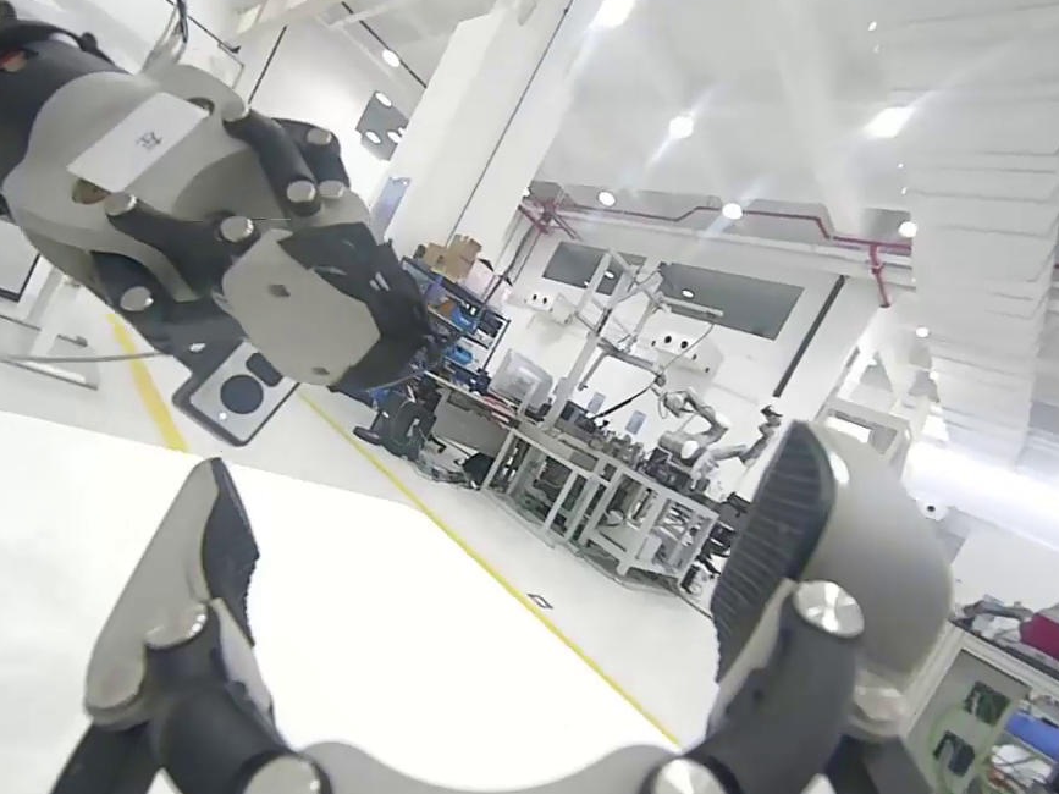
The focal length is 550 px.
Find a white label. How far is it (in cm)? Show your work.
Location: (167, 117)
Edge pixels: (90, 183), (183, 100)
Size in the image = √((183 − 90)² + (183 − 100)²) = 125 px
Real size ≈ 3.8 cm
Depth = focal length × real size ÷ size in the image = 550 × 3.8 ÷ 125 = 16.7 cm
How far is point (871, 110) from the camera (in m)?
4.553
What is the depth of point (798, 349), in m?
6.780
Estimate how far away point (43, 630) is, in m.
0.319
